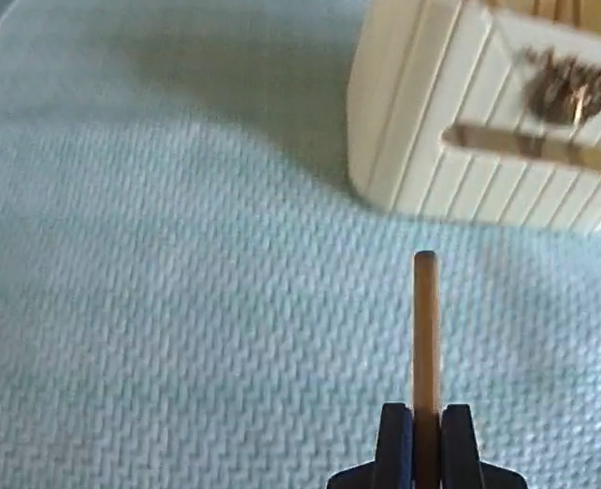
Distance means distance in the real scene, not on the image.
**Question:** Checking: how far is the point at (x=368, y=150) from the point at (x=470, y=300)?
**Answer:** ~0.089 m

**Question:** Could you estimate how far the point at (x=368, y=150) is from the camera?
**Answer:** ~0.282 m

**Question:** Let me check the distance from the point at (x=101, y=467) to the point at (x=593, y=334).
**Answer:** ~0.234 m

